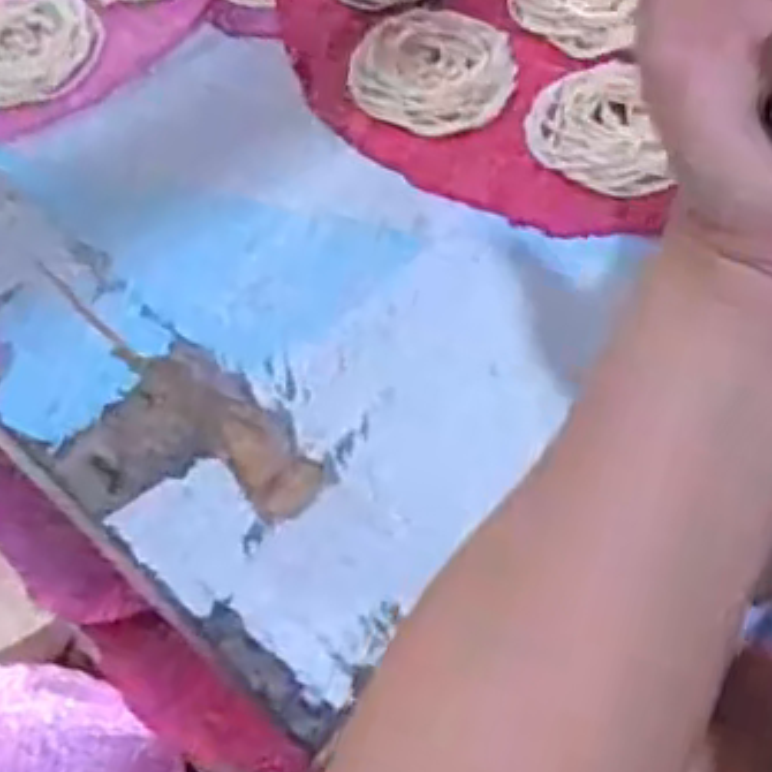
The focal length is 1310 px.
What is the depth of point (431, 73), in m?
0.58
